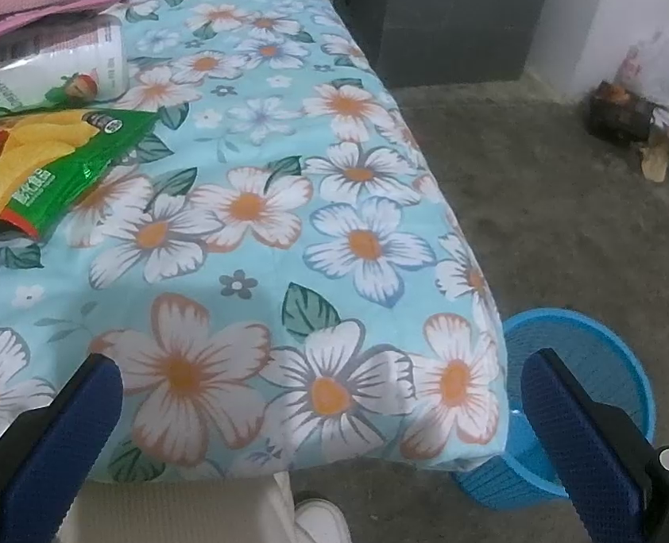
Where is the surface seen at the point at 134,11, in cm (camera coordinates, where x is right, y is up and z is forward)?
(-17.8, 22.8, 36.6)

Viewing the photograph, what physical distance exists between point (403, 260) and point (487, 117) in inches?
44.09

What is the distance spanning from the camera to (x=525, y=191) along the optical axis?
1.01m

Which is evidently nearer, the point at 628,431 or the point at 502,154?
the point at 628,431

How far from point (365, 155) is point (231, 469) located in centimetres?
16.9

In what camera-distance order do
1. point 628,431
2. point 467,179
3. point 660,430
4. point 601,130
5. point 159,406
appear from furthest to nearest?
point 601,130 → point 467,179 → point 660,430 → point 159,406 → point 628,431

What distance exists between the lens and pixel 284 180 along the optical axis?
0.780ft

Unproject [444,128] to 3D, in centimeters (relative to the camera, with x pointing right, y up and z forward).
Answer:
(26.8, 34.2, 113.1)

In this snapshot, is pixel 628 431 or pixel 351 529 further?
pixel 351 529

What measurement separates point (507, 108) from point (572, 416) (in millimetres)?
1326

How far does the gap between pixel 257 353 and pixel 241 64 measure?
222 mm

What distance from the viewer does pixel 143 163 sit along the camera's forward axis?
0.23 metres

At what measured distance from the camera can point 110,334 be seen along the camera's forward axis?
0.565 feet

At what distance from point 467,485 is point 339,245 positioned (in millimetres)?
503

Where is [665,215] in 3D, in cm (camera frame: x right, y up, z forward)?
(84.0, 12.2, 103.7)

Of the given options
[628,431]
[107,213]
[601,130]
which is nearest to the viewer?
[628,431]

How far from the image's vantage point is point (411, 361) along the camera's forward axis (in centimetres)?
18.4

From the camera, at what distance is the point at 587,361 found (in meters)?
0.59

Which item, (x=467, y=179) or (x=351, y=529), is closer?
(x=351, y=529)

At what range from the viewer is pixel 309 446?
0.542 feet

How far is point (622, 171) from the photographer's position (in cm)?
113.0

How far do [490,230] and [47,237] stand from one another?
843 mm

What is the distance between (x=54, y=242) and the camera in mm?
195
